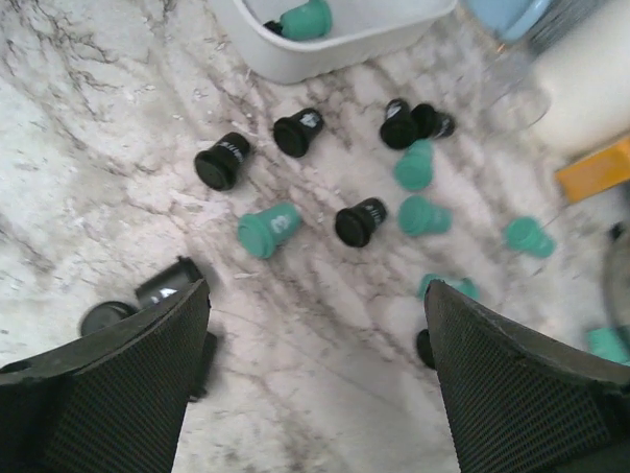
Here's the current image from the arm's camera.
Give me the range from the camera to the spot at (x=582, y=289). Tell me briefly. Depth: 0.436 m.
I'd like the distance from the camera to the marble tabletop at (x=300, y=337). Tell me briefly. Roughly 0.323 m.
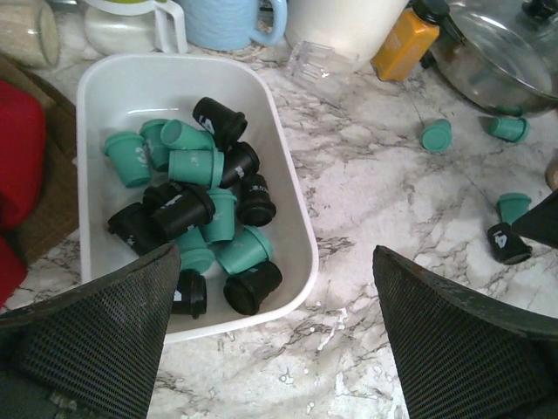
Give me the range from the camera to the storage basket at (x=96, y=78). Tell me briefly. Depth: 0.280 m.
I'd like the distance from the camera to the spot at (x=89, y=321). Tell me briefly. Roughly 0.080 m.
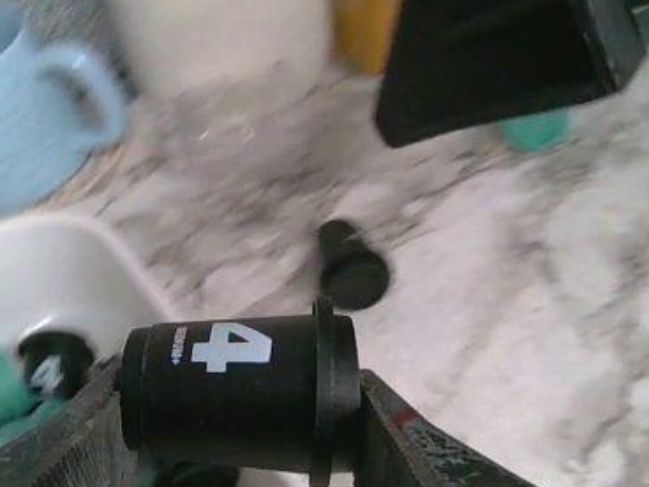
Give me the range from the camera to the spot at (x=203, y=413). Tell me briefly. Depth: 0.126 m.
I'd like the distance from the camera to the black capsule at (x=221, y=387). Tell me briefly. Roughly 0.127 m.
